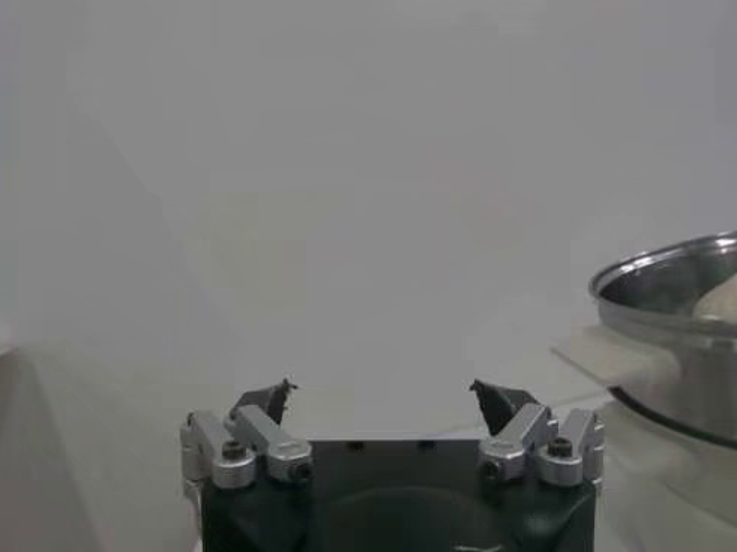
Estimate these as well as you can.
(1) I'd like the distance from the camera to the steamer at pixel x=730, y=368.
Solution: 26.9 cm.
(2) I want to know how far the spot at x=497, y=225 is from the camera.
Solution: 64.2 cm.
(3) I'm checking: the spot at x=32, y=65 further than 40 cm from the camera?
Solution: Yes.
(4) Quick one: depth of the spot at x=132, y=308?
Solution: 64.9 cm.
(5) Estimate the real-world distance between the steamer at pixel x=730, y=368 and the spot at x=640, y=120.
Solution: 45.1 cm.
